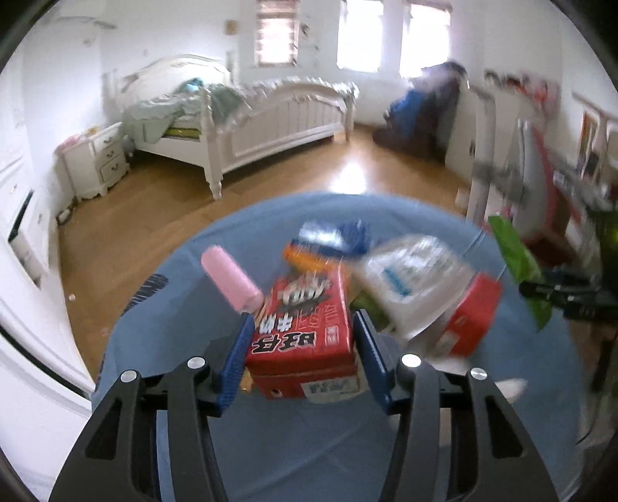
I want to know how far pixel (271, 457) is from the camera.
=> Approximately 11.7 centimeters
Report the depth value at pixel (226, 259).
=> Approximately 21.5 centimeters
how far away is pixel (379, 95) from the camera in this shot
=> Approximately 280.4 centimeters
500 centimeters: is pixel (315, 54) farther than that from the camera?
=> No
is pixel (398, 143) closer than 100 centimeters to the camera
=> No
